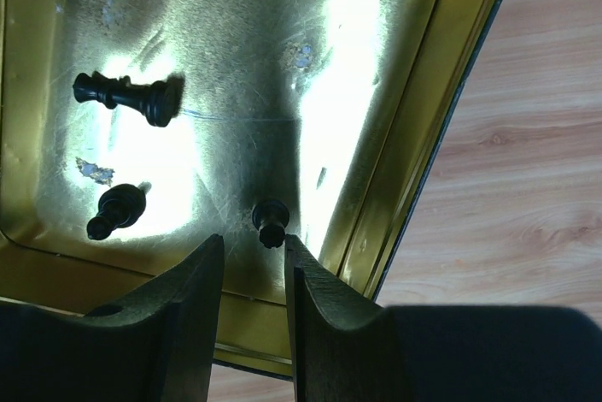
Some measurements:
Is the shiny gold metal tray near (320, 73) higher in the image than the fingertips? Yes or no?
Yes.
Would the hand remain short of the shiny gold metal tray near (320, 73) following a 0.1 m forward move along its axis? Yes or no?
No.
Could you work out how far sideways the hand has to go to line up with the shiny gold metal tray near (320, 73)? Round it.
Right 3 cm.
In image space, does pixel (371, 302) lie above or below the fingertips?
Below.
